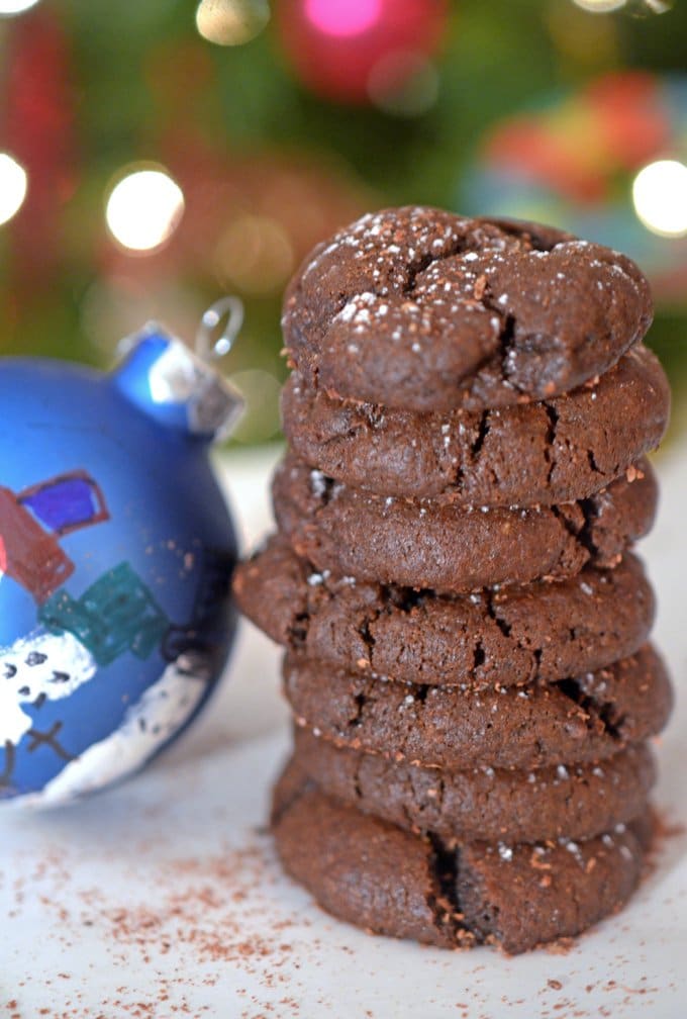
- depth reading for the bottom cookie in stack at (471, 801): 0.274 m.
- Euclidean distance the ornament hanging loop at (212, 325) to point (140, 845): 0.094 m.
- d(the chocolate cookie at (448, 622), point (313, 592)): 0.025 m.
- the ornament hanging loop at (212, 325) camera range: 0.321 m.
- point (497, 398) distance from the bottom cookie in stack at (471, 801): 0.065 m.
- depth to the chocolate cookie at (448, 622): 0.266 m.
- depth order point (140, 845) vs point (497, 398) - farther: Point (140, 845).
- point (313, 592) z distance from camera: 0.280 m.
